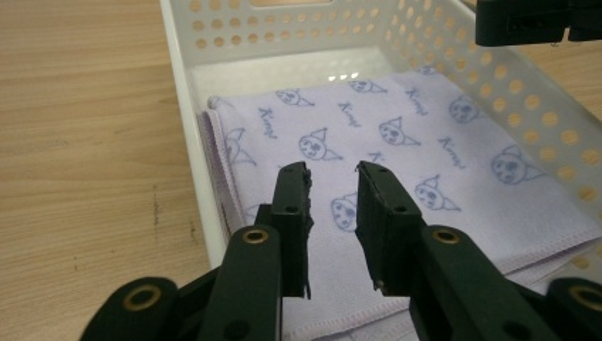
<question>which is deeper the spot at 73,203 or the spot at 391,240</question>
<answer>The spot at 73,203.</answer>
<question>is the spot at 155,39 nearer to camera compared to the spot at 266,101
Return a boolean.</question>
<answer>False</answer>
<question>From the camera, how far is the spot at 141,60?</question>
<answer>10.8 inches.</answer>
<question>the depth at the spot at 287,37?</question>
<answer>11.2 inches.</answer>
<question>What's the depth of the spot at 100,34 in this frame?</question>
<answer>11.3 inches.</answer>
<question>How much distance lies between the spot at 391,240 and the spot at 141,60, point to point?</question>
<answer>11.1 inches.</answer>
